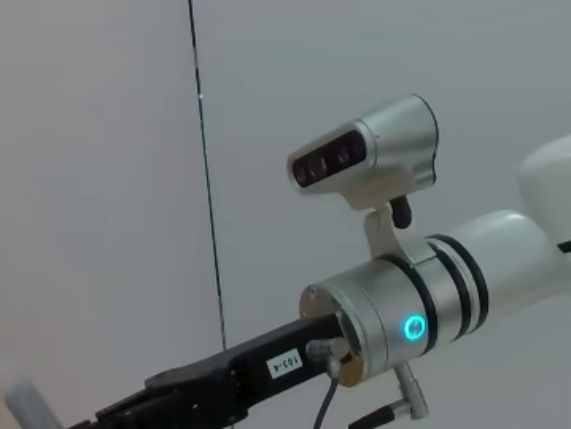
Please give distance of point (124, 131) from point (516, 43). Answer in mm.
roughly 364 millimeters

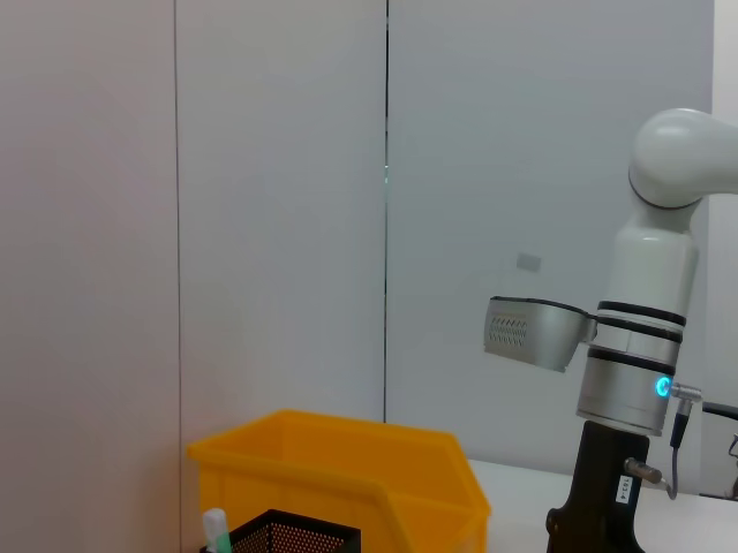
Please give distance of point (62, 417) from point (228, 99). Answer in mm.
roughly 335 millimeters

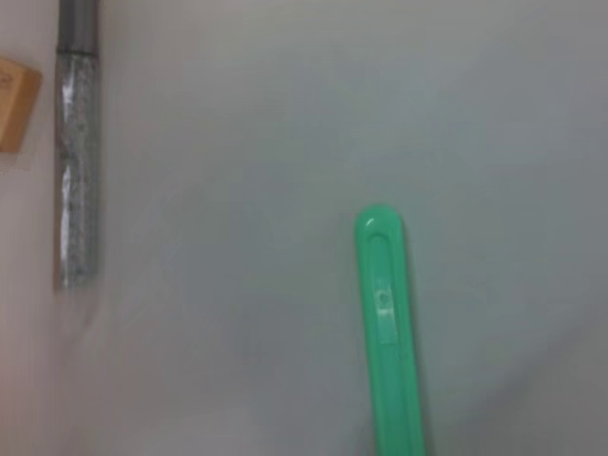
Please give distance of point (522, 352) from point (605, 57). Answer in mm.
roughly 92 millimeters

